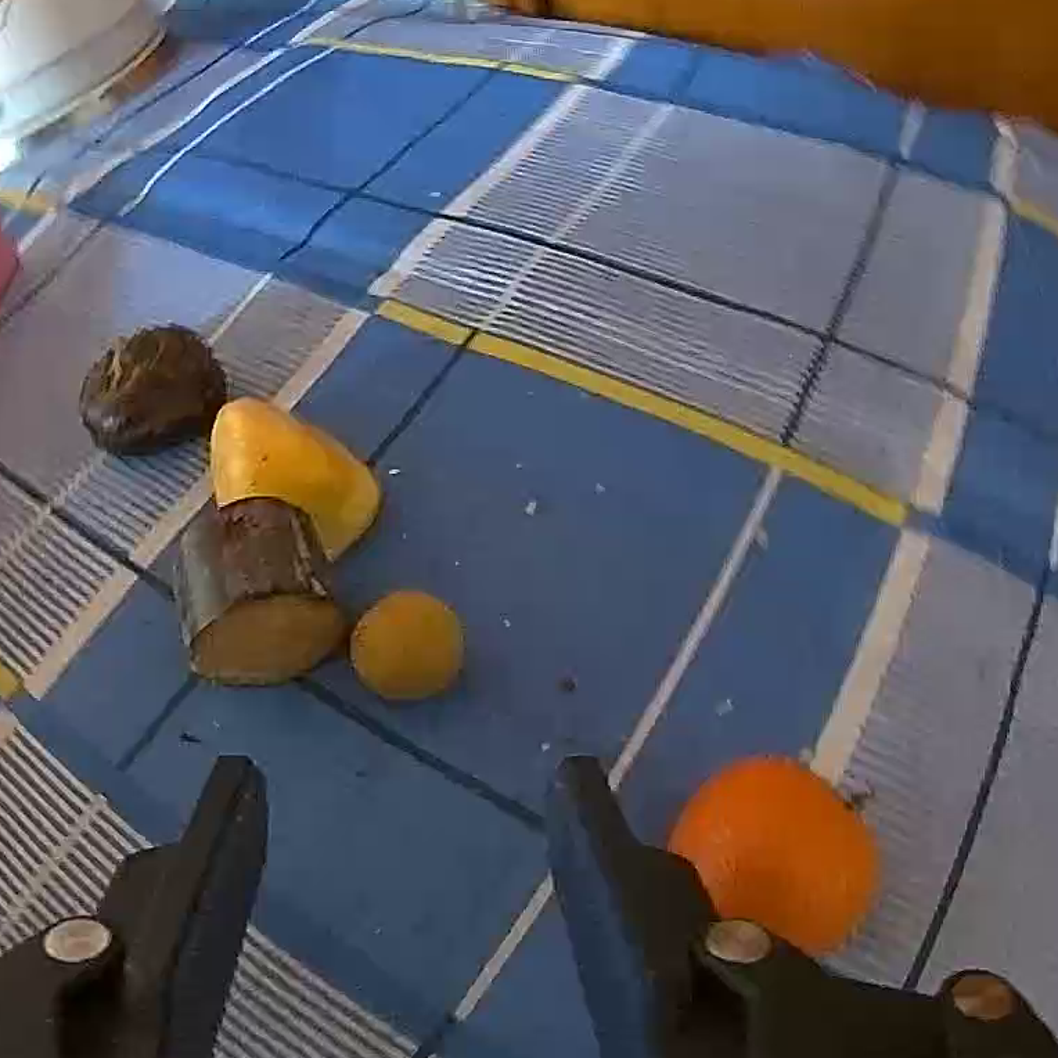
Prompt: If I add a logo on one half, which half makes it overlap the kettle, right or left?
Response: Left

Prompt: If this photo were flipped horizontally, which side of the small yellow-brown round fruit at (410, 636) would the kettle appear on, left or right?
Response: Right

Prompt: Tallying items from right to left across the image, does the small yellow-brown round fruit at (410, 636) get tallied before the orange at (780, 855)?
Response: No

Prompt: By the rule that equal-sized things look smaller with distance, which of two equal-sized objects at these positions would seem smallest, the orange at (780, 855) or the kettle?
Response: The kettle

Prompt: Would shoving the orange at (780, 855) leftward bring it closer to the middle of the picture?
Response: Yes

